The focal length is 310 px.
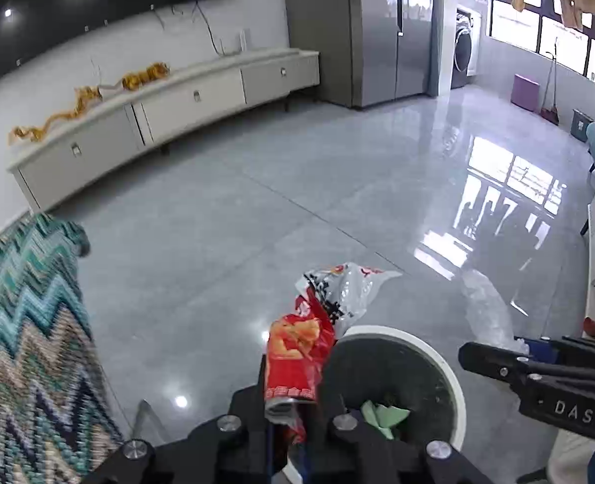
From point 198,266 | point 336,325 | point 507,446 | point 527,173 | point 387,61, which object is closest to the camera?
point 336,325

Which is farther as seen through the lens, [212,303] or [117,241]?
[117,241]

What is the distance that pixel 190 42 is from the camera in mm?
1403

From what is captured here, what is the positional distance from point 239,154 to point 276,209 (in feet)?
1.684

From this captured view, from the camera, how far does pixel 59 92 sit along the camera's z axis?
1.021 meters

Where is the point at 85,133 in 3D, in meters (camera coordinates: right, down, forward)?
(-0.920, -0.517, 1.055)

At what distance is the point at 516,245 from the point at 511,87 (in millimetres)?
2935

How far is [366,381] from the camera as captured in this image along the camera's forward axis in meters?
0.448

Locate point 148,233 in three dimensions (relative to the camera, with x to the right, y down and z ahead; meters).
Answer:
(-0.536, -0.042, 1.018)

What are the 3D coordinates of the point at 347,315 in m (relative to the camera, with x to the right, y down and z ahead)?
(0.022, 0.031, 0.126)

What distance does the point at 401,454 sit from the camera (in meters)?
0.065

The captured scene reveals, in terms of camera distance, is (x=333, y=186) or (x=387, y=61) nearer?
(x=333, y=186)

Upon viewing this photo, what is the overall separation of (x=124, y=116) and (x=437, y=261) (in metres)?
1.399

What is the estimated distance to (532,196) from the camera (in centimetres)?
114.2

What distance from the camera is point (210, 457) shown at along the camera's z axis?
0.058m

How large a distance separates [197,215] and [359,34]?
4.567 feet

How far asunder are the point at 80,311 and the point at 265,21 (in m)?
2.091

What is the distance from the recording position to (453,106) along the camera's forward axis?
6.799ft

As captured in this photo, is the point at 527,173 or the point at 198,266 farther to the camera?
the point at 527,173

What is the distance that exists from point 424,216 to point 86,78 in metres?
1.661

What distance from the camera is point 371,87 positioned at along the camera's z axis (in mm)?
1732

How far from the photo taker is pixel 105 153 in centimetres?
117.1

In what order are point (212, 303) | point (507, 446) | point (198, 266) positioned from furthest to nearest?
1. point (198, 266)
2. point (212, 303)
3. point (507, 446)
